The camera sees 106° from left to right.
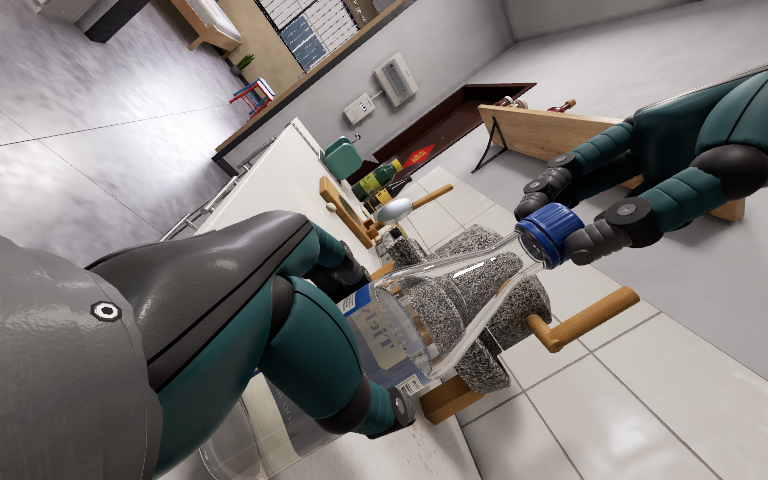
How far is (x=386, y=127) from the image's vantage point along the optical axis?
257.2cm

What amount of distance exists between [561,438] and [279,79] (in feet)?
20.268

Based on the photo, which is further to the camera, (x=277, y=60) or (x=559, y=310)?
(x=277, y=60)

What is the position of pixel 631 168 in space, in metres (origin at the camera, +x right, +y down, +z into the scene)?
(0.154, -0.044, 0.180)

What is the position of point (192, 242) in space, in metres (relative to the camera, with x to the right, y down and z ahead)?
(-0.049, 0.001, 0.074)

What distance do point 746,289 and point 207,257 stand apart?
814mm

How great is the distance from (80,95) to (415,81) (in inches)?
85.58

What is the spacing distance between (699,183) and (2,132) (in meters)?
1.893

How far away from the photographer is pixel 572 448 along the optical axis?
19.30 inches

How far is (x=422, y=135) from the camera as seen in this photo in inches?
96.91

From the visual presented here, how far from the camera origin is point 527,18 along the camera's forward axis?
2.189m

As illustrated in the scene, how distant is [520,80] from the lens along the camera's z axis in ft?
5.922

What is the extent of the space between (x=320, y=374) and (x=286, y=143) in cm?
83.5

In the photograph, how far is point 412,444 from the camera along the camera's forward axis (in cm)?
37.9

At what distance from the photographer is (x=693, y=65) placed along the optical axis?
998 mm

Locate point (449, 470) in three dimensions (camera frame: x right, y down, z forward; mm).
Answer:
(97, 343, 431)

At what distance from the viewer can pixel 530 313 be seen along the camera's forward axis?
0.409 m

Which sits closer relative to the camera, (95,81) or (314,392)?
(314,392)

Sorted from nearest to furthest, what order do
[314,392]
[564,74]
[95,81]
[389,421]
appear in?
[314,392] → [389,421] → [564,74] → [95,81]

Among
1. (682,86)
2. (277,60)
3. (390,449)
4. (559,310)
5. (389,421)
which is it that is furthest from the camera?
(277,60)

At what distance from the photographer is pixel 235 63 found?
5032 millimetres

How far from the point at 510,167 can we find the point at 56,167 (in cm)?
187.8
